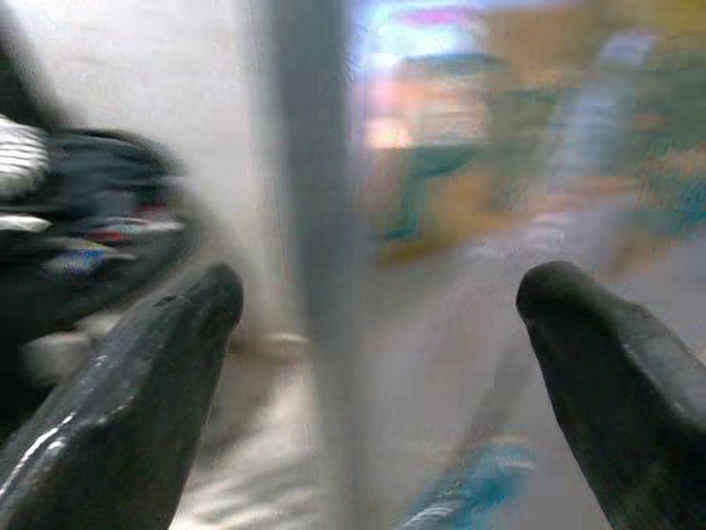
Calculate the distance from pixel [630, 374] to pixel [179, 491]. Answer in mm. Digits only. 74
Does pixel [591, 292] fall at a range of less than 200 mm from the camera? yes
How far does the camera sit from pixel [630, 374]? Answer in mm. Digits only. 66
Depth to pixel [196, 328], please. Answer in mm. Digits only. 76
Identify whichever of pixel [107, 65] and pixel [124, 353] lies farther from the camera. pixel [107, 65]
More than 130 mm between the camera and pixel [551, 304]? no
